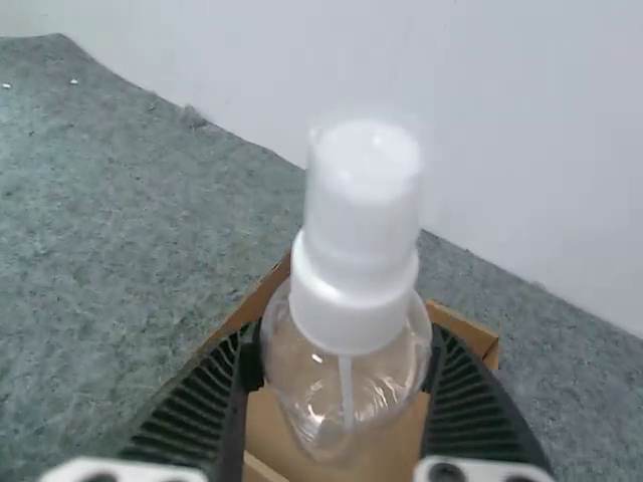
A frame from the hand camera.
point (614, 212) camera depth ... 37.5 cm.
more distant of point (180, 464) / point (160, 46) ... Point (160, 46).
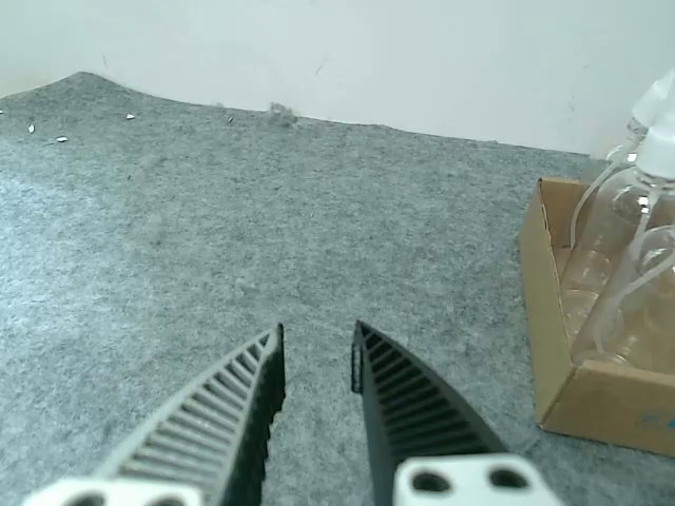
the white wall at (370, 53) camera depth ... 44.7 cm.
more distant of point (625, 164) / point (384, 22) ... Point (384, 22).
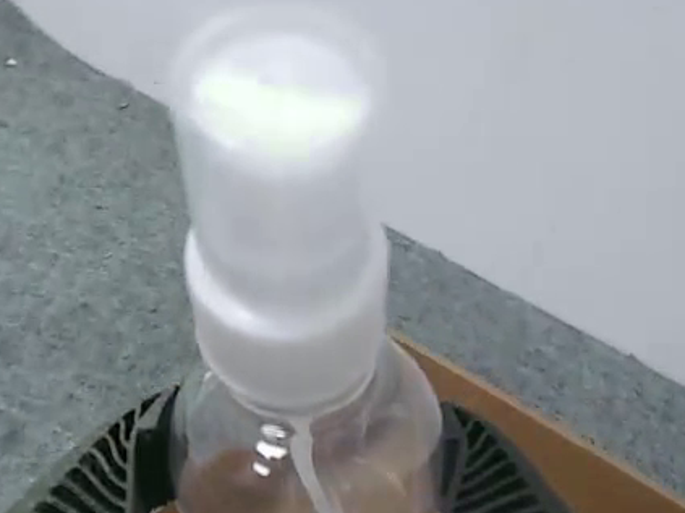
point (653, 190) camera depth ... 41.8 cm.
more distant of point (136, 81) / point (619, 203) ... Point (136, 81).
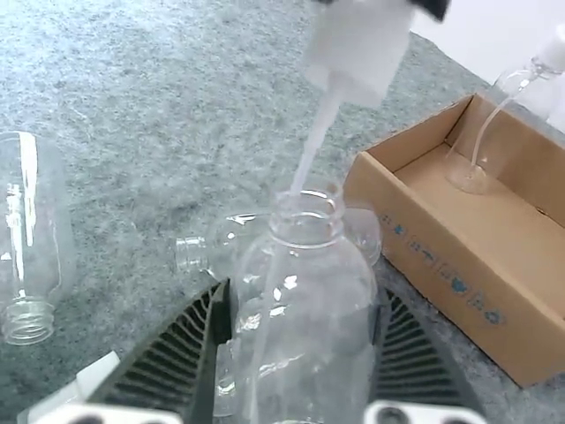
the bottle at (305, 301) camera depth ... 11.8 cm.
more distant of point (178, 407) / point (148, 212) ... Point (148, 212).
